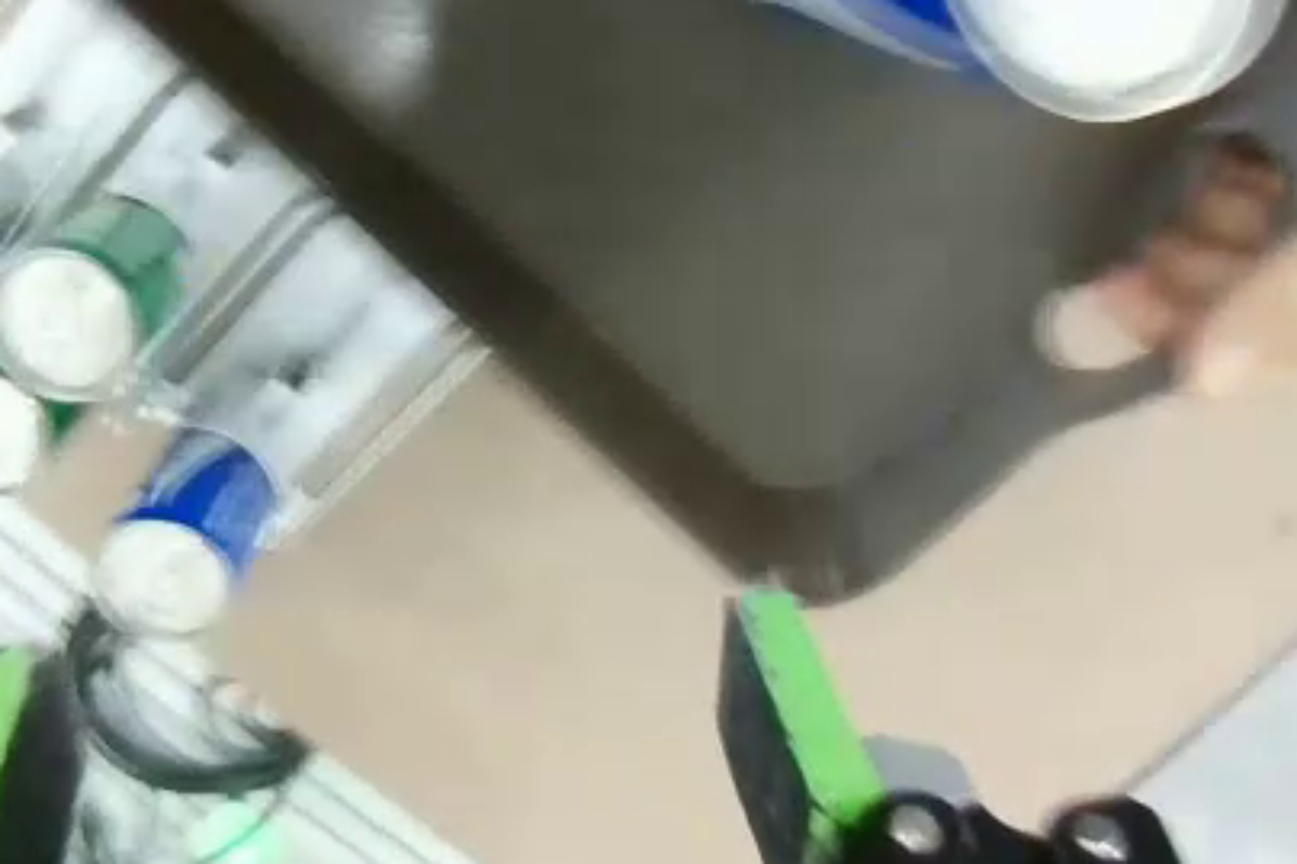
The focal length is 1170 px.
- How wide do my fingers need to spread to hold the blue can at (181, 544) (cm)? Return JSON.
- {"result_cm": 4.5}
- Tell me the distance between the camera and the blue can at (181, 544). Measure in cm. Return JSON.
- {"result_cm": 38.4}
